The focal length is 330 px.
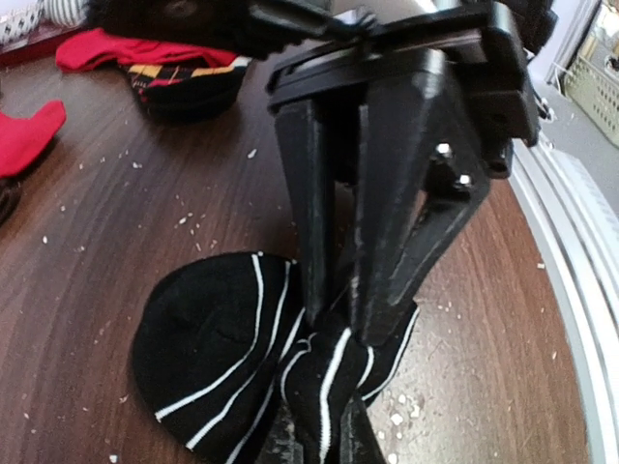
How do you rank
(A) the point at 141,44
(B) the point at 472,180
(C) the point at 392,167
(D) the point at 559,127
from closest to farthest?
(C) the point at 392,167 < (B) the point at 472,180 < (A) the point at 141,44 < (D) the point at 559,127

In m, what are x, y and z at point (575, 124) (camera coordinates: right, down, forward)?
(0.381, -0.173, 0.356)

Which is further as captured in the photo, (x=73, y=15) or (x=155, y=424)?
(x=73, y=15)

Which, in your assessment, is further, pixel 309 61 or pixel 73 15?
pixel 73 15

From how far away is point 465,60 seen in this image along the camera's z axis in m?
0.079

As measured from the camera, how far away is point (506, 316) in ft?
0.449

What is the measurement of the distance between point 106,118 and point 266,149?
4.99 inches

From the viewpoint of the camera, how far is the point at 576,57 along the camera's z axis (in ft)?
1.365

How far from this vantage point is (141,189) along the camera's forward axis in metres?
0.152

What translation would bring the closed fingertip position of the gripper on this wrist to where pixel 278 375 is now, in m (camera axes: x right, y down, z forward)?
(-0.013, -0.011, 0.001)

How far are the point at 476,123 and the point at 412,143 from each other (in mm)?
38

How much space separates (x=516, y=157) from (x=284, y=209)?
212 millimetres

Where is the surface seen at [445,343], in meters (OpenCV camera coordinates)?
(0.053, 0.043, 0.125)

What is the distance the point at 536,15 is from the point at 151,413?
0.414 metres

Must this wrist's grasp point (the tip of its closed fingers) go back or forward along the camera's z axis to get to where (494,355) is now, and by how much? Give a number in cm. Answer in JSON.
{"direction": "forward", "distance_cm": 3.0}

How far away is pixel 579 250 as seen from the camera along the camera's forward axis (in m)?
0.177

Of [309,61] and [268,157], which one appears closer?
[309,61]

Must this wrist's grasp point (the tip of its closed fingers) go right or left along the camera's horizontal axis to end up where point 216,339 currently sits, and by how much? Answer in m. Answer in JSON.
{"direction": "left", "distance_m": 0.036}

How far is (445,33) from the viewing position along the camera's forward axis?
3.03 inches

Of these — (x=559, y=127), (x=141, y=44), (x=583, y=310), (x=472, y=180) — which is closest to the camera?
(x=472, y=180)

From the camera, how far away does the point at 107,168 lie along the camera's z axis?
0.159m

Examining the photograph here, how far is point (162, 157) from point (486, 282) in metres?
0.189

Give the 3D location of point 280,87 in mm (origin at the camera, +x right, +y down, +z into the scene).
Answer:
(-14, -59, 116)

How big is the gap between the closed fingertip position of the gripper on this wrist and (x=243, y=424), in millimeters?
25

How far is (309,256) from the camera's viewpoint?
106 millimetres

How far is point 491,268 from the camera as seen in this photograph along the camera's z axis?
0.508 feet

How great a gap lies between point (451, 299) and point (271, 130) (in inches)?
5.77
